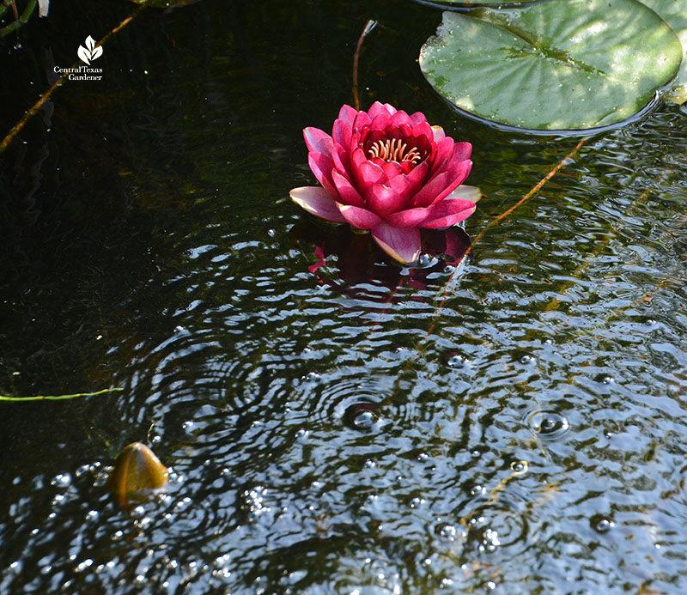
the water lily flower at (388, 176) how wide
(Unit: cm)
Approximately 12.0 cm
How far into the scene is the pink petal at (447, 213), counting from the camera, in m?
Approximately 0.710 m
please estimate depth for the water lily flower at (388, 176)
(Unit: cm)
Approximately 68.5 cm
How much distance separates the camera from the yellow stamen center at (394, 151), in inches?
Approximately 28.3 in
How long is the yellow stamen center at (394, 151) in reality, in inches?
Approximately 1.4 in
